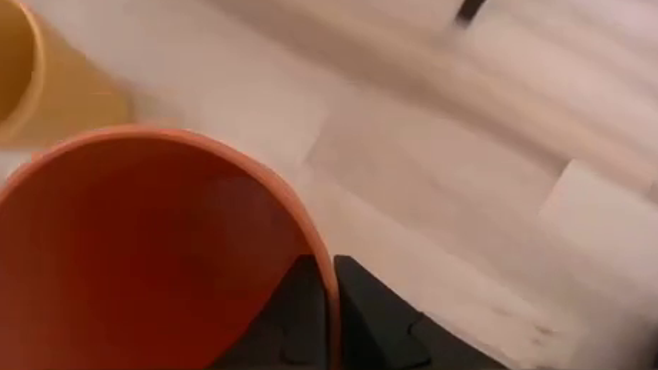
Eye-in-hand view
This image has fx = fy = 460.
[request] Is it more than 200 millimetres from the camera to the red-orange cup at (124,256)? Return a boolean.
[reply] False
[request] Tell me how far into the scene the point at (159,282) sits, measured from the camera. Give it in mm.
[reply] 149 millimetres.
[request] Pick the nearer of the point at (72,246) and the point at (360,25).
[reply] The point at (72,246).
